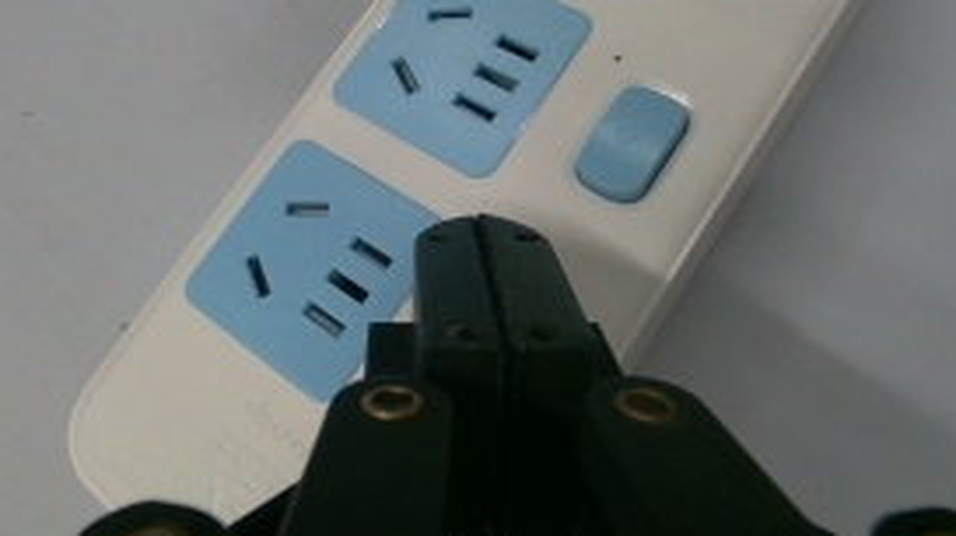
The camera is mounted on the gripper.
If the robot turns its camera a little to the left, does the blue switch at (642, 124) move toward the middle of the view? no
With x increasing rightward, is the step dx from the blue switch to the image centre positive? no
